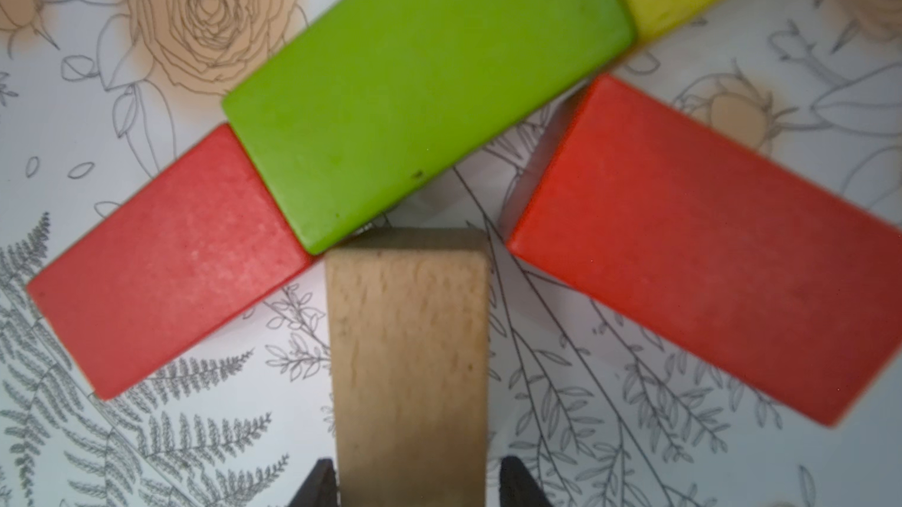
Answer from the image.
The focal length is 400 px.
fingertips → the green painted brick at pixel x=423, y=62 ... 0.09 m
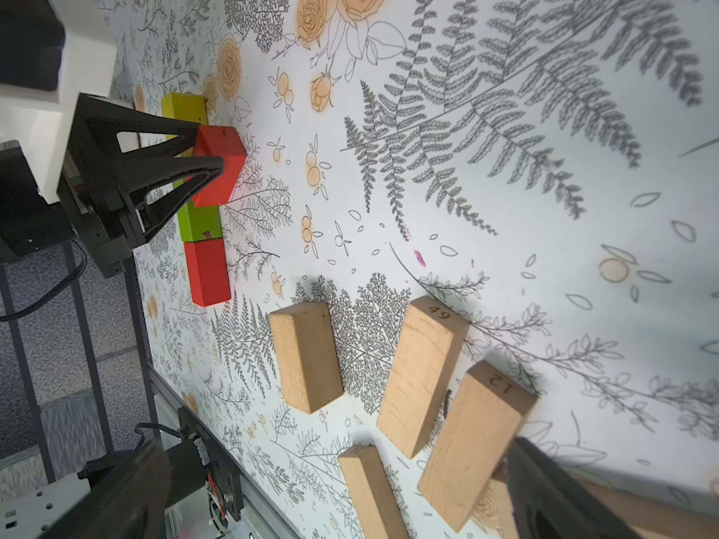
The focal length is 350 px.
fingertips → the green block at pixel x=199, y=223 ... 0.27 m
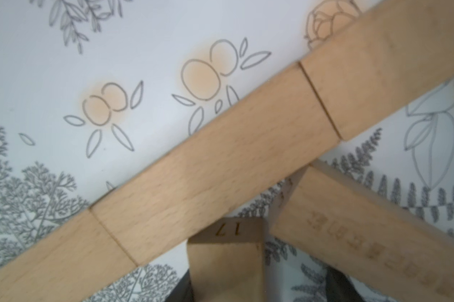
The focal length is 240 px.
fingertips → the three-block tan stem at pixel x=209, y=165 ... 0.05 m
